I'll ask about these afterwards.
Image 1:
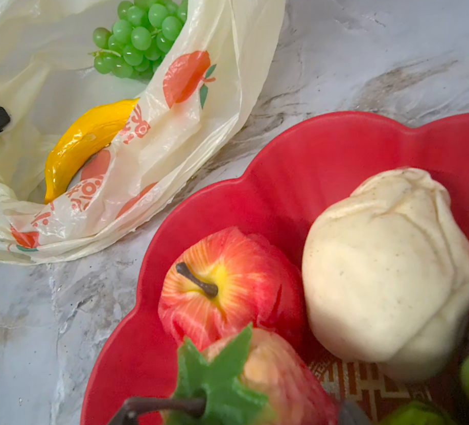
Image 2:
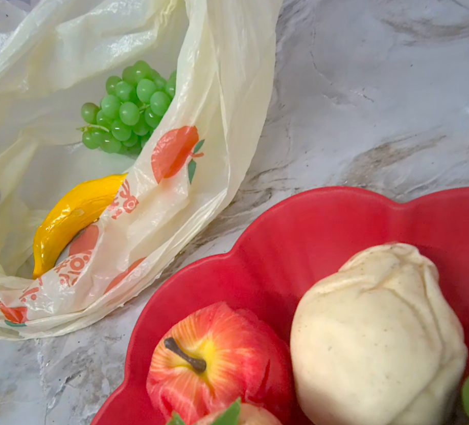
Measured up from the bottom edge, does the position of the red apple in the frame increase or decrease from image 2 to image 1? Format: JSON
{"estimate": "increase"}

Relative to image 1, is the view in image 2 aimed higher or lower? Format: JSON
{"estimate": "higher"}

